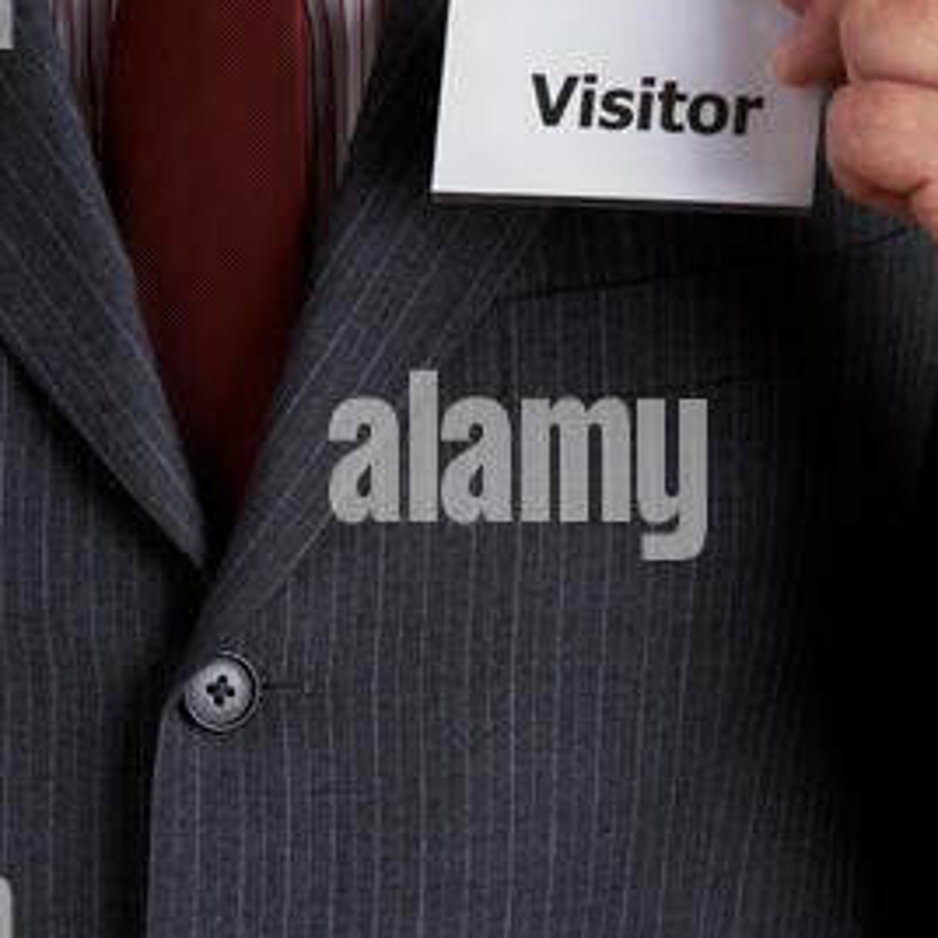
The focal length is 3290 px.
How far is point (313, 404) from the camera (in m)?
0.787
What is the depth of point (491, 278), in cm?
80.2
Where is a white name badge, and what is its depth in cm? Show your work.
Location: (621, 92)
Edge pixels: (442, 75), (817, 117)
Span in the image = √((817 - 442)² + (117 - 75)²) = 377 px
Physical span ≈ 8.9 cm
Depth = focal length × physical span / span in the image = 3290 × 8.9 / 377 = 77.7 cm
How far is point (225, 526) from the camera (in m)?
0.813
